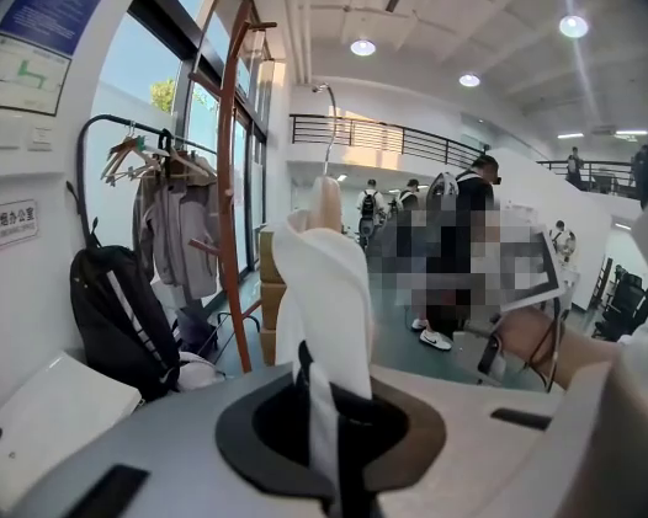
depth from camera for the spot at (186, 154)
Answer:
0.75 metres.
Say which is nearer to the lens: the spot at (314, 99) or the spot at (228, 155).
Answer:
The spot at (228, 155).
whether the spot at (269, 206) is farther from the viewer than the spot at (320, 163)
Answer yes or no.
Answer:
No.
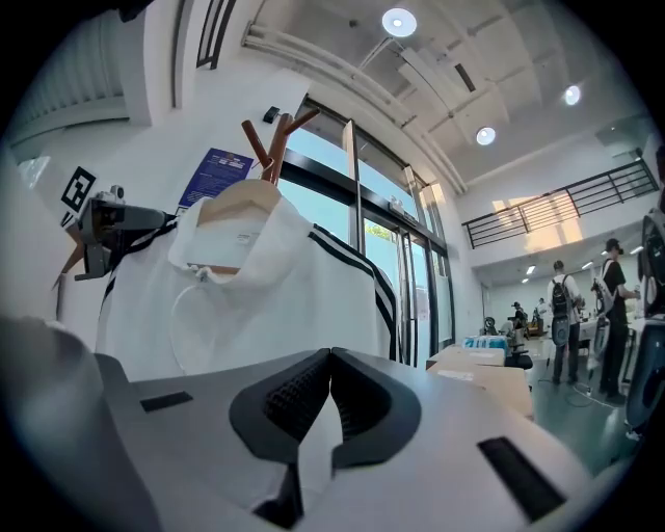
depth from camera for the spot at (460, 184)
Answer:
3.44 metres.
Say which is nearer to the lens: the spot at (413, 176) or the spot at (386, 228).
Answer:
The spot at (386, 228).
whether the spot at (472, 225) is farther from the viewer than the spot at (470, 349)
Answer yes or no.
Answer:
Yes.
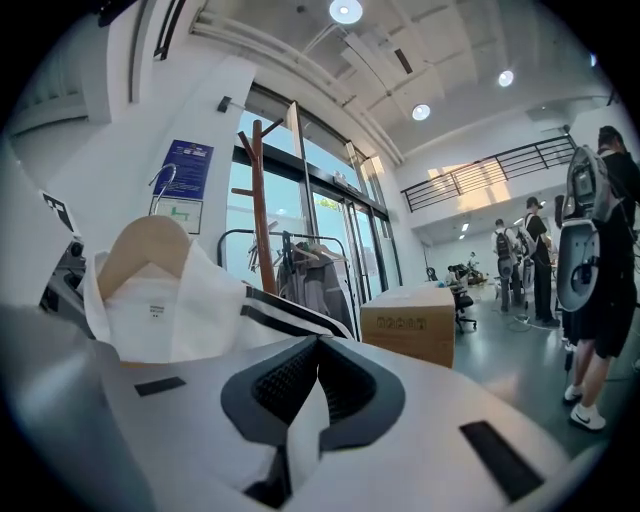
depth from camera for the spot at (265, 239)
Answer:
0.36 metres.
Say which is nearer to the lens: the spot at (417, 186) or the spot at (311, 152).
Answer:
The spot at (311, 152).
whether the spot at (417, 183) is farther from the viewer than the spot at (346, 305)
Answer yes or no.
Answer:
Yes.
